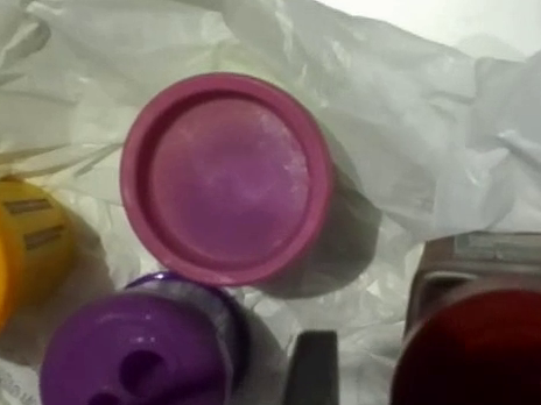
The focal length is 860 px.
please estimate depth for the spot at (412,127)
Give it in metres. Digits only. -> 0.210
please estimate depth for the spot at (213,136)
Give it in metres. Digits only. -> 0.209
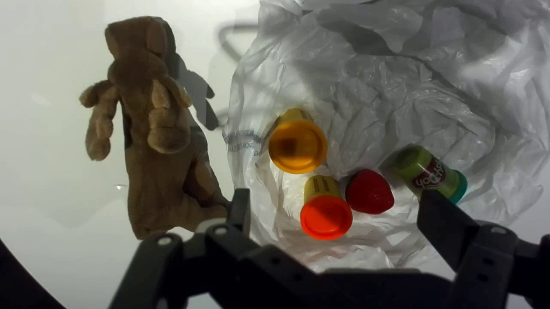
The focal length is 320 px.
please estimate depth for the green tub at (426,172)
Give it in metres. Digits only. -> 0.298
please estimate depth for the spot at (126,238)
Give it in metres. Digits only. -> 0.406
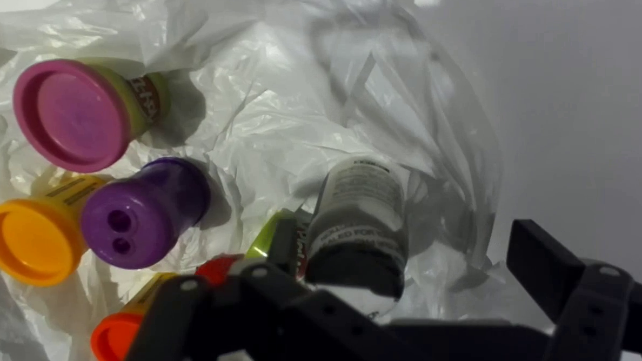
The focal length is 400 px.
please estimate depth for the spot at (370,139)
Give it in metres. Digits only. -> 0.193
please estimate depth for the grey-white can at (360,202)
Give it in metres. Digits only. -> 0.168
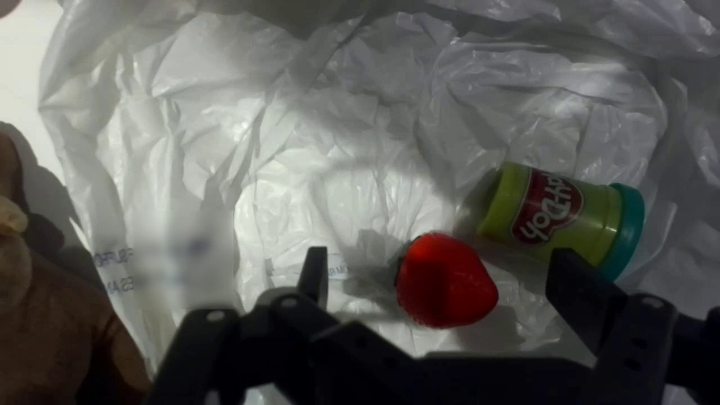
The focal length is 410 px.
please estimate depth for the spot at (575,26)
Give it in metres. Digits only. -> 0.178
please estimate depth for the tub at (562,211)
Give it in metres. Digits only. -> 0.171
